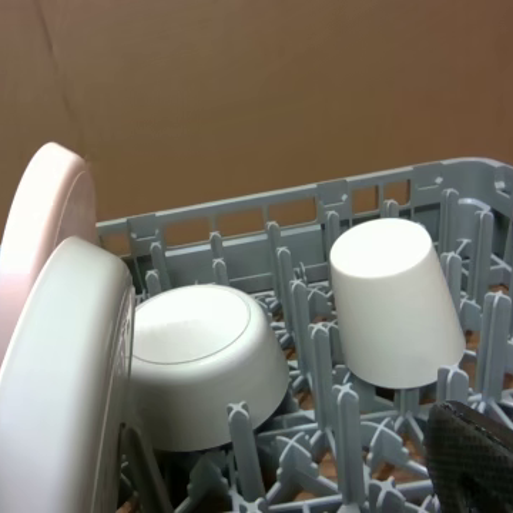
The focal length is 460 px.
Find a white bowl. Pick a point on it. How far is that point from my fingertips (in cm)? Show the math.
Where the fingertips would meet: pixel (207, 424), depth ~ 9.5 cm
White bowl: pixel (210, 364), depth ~ 25.2 cm
Ahead = object depth - fingertip depth = 25.2 - 9.5 = 15.7 cm
Right of the fingertips ~ 0.1 cm
Down from the fingertips ~ 2.5 cm
Distance = sqrt(ahead**2 + right**2 + down**2) = sqrt(15.7**2 + 0.1**2 + 2.5**2) = 15.9 cm
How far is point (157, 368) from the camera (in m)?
0.256
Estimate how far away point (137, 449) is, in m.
0.226
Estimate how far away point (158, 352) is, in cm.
26.4
